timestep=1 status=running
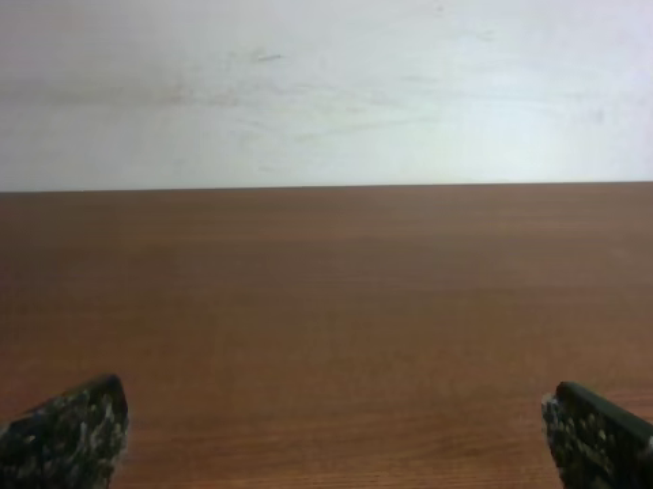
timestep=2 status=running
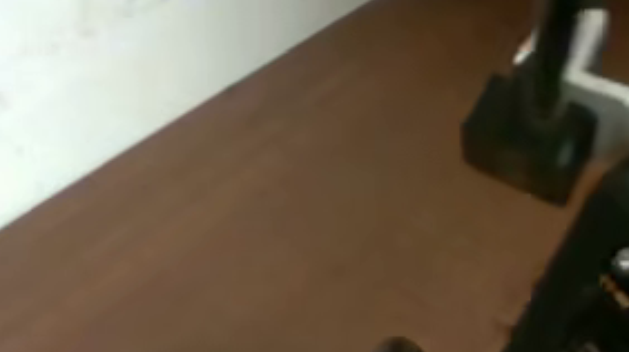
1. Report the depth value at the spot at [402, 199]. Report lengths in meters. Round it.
0.56 meters.
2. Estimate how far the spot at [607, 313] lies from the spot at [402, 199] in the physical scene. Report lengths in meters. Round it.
0.37 meters.
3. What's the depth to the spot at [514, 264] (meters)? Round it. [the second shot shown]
0.49 meters.
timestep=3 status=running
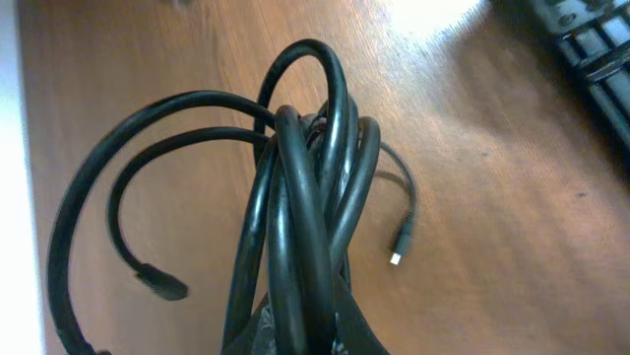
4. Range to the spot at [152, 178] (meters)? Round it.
0.45 meters.
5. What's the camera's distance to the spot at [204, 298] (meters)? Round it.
0.39 meters.
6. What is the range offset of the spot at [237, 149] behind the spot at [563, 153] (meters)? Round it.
0.12 meters.
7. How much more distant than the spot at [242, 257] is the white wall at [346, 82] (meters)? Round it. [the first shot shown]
0.10 meters.
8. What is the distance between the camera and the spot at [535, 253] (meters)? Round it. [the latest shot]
0.28 meters.
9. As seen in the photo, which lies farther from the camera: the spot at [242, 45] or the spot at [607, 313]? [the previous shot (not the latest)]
The spot at [242, 45].
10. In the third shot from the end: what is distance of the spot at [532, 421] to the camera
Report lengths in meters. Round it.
0.28 meters.
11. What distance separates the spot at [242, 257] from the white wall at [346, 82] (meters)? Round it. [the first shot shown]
0.27 meters.
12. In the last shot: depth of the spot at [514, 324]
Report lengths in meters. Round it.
0.27 meters.
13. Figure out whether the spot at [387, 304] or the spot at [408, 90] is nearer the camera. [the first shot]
The spot at [387, 304].
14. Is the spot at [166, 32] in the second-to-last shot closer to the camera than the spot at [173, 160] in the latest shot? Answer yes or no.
No.
